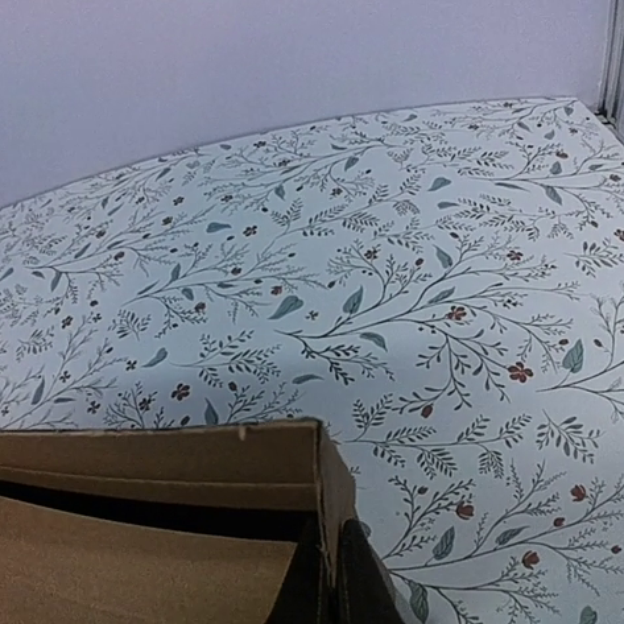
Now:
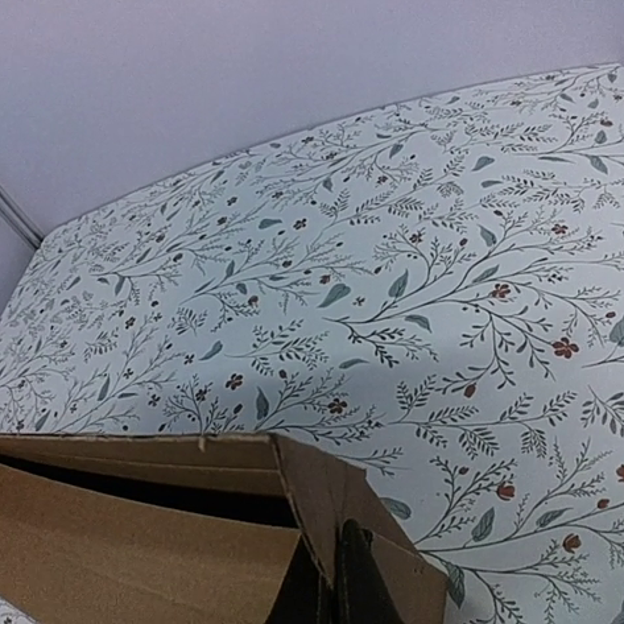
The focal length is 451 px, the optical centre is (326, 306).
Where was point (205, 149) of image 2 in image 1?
[152, 146]
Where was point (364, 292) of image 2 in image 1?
[318, 306]
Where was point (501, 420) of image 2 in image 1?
[459, 441]
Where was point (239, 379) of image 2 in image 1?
[186, 389]
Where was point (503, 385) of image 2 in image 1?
[460, 407]
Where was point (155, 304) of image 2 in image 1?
[94, 303]
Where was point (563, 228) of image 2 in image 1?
[518, 255]
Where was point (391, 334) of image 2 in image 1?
[346, 351]
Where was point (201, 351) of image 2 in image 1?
[144, 357]
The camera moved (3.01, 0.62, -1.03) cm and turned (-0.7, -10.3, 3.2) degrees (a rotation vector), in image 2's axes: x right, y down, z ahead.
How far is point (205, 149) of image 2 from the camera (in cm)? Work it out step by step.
Same point in image 1: (152, 146)
Lens distortion: too large to triangulate
Depth by eye ≈ 69.0 cm
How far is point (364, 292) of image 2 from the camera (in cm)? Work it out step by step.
Same point in image 1: (318, 306)
Lens distortion: small
Corrected for the turn = (318, 306) rotated by (0.7, 10.3, -3.2) degrees = (400, 299)
Shift in x = 400 - 364 = 36 px
Pixels from centre = 400 - 326 = 74 px
Depth = (focal length * move right - pixels from centre * move ahead) / shift = (451 * 3.01 - 74 * (-1.03)) / 36 = (1357.51 - (-76.22)) / 36 = 1433.73 / 36 = 39.8 cm
